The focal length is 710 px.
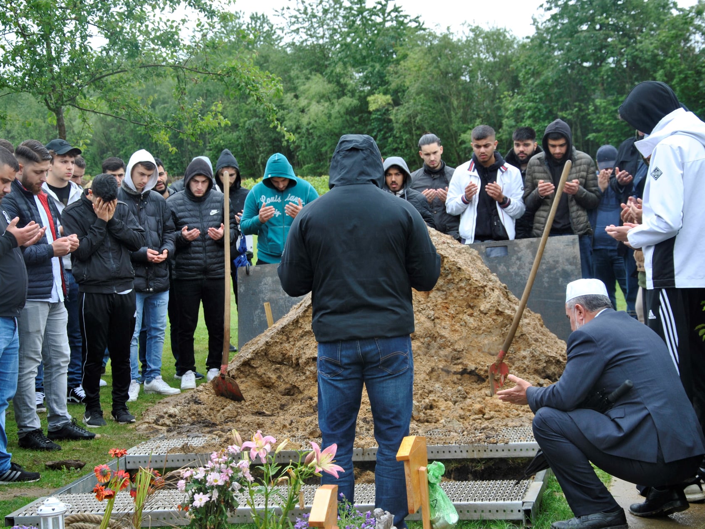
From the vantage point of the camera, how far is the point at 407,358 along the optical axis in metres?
3.66

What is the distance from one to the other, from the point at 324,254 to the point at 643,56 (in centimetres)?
3284

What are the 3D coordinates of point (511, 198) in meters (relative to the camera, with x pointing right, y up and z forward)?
(1.74, 0.72, 7.79)

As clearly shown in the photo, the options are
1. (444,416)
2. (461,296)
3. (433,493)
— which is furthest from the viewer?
(461,296)

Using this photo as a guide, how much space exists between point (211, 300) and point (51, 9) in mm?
4332

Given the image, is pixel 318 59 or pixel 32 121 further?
pixel 318 59

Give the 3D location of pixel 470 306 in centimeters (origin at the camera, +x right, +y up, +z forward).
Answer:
(108, -39, 651)

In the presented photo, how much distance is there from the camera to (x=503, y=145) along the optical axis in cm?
3943

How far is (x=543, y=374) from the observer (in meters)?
6.06

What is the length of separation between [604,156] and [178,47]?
20.8 ft

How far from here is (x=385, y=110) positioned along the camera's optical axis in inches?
1822

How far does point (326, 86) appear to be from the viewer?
1961 inches

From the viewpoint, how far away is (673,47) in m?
31.1

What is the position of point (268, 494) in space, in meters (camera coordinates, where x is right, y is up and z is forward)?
(-0.30, -0.81, 2.50)

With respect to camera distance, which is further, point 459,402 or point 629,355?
point 459,402

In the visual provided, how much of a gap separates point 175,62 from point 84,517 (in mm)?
8816

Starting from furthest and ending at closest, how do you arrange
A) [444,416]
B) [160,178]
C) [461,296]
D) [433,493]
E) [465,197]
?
[160,178] → [465,197] → [461,296] → [444,416] → [433,493]

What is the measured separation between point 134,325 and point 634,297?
18.4 ft

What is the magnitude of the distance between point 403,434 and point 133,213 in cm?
449

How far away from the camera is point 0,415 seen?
16.1ft

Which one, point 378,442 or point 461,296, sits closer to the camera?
point 378,442

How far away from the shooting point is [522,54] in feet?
134

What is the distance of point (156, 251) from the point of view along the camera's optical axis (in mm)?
7182
